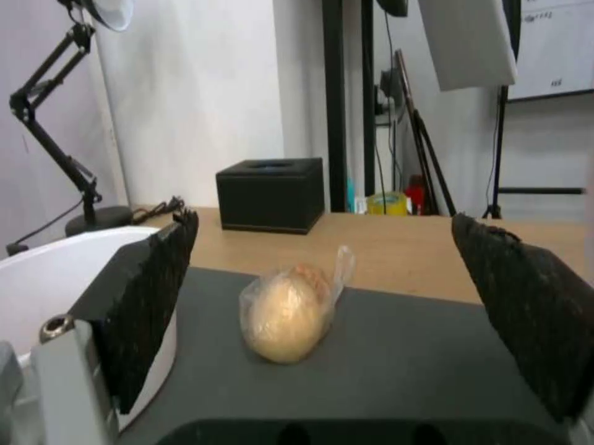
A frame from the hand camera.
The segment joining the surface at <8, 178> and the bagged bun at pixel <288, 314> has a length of 115 cm.
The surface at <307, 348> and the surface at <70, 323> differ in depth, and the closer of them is the surface at <70, 323>.
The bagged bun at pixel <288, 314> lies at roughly 31 cm from the camera.
